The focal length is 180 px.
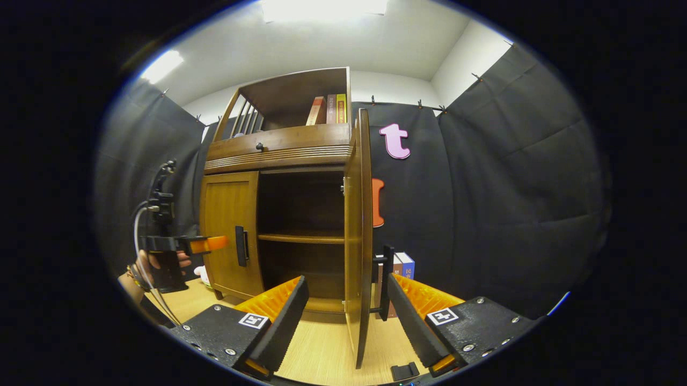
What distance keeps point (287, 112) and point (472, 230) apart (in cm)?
140.8

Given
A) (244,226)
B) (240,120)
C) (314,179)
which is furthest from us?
(240,120)

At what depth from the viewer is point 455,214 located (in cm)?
92.2

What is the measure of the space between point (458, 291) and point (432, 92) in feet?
8.033

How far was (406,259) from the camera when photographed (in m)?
0.527

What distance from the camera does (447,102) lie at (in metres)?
1.453

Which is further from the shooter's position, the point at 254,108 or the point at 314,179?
the point at 254,108

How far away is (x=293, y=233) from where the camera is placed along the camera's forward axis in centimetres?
56.6

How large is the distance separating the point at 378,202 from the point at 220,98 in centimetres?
265.1

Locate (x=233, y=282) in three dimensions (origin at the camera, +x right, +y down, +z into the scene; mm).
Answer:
(-411, 359, 463)

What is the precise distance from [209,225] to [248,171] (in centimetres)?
29.2

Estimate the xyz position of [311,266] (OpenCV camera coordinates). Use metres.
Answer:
(-0.158, 0.376, 0.746)

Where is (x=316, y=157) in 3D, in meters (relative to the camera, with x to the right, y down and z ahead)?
(-0.084, -0.132, 0.493)

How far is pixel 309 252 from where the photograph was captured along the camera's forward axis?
75.8 centimetres

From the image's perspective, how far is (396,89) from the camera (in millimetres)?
1681

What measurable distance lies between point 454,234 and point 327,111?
1.068 m

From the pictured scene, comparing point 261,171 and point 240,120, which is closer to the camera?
point 261,171

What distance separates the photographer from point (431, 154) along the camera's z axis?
100.4cm

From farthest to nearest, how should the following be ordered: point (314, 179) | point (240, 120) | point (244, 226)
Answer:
point (240, 120) → point (314, 179) → point (244, 226)

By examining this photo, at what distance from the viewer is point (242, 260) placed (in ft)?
1.415

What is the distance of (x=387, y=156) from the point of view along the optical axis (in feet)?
3.398

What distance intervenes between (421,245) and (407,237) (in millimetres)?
115

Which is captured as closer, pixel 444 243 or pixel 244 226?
pixel 244 226
